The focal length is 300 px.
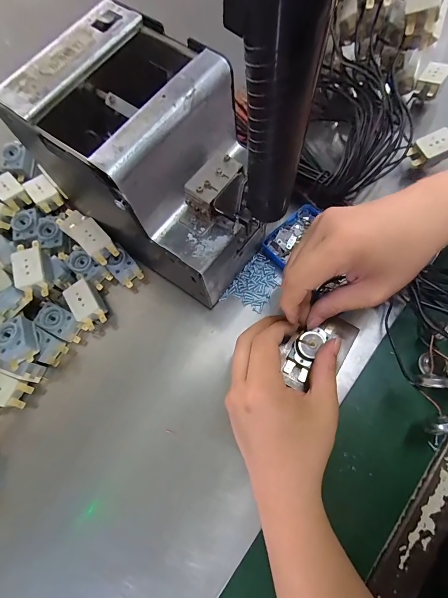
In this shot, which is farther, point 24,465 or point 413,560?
point 24,465

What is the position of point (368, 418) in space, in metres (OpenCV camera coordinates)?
(0.146, 0.121, 0.277)

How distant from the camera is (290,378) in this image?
253 mm

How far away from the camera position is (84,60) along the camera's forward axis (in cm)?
24.3

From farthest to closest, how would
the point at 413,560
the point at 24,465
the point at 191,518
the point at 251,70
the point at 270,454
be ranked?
the point at 191,518 > the point at 24,465 > the point at 413,560 > the point at 270,454 > the point at 251,70

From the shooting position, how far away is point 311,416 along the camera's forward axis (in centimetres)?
21.0

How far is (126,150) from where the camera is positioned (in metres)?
0.21

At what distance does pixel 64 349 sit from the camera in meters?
0.31

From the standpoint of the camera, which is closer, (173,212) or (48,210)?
(173,212)

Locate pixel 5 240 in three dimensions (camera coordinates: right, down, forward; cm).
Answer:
(-23.1, -5.8, 34.5)

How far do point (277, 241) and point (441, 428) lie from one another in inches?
9.19

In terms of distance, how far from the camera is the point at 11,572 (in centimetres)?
25.6

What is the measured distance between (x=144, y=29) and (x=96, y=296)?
0.22 metres

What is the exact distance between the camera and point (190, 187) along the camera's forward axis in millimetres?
244

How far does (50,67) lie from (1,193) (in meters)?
0.19

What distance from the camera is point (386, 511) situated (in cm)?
24.5

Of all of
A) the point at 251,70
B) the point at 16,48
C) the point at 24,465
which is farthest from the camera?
the point at 16,48

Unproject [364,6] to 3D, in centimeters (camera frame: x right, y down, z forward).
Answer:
(13.6, -27.4, 31.2)

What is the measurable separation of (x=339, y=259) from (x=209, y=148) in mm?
147

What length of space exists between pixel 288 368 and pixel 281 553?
142 mm

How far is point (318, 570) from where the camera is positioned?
0.20 m

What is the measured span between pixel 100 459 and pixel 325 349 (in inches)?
11.42

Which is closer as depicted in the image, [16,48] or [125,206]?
[125,206]
